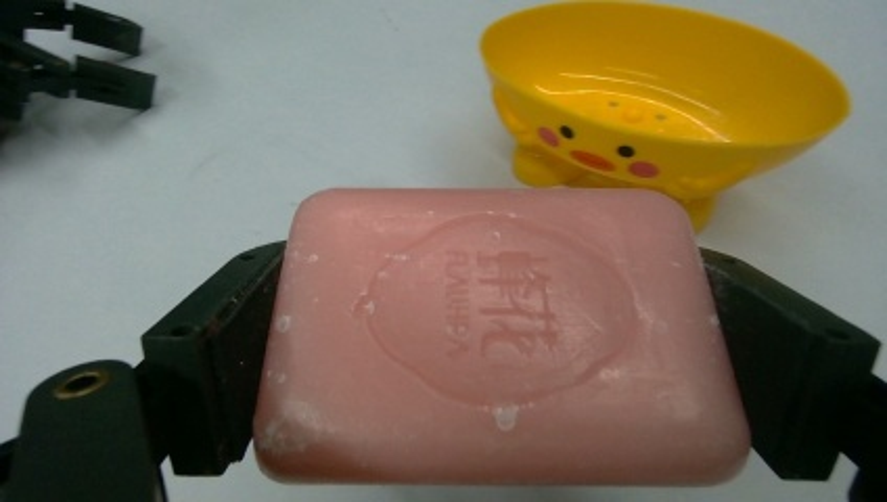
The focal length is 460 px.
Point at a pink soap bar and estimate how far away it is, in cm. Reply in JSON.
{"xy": [496, 352], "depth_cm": 7.0}
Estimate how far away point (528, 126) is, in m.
0.17
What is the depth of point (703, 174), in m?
0.15
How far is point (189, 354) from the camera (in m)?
0.06
